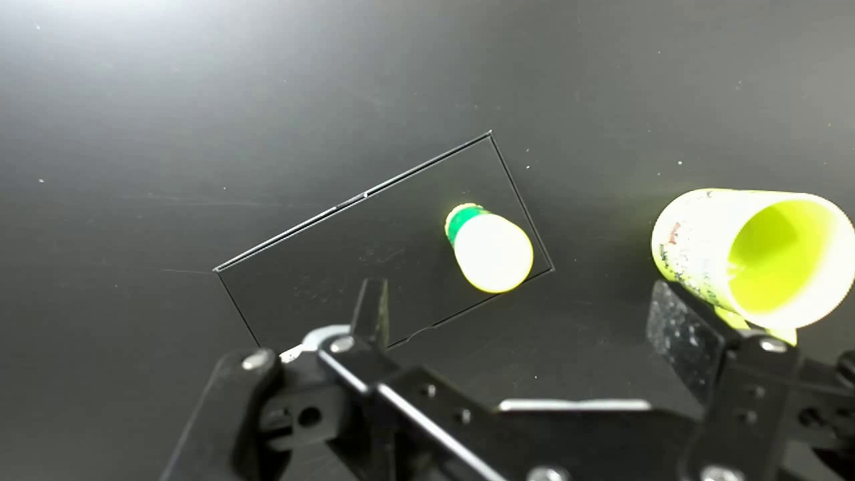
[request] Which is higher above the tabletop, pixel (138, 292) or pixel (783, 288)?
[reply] Pixel (783, 288).
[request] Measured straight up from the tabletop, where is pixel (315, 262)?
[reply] 8 cm.
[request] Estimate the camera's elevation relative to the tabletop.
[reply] 39 cm.
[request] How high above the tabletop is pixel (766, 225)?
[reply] 3 cm.
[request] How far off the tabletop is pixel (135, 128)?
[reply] 0 cm.
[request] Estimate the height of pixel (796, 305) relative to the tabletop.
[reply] 8 cm.
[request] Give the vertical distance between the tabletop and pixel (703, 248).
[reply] 7 cm.
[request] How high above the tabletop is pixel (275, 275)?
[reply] 8 cm.
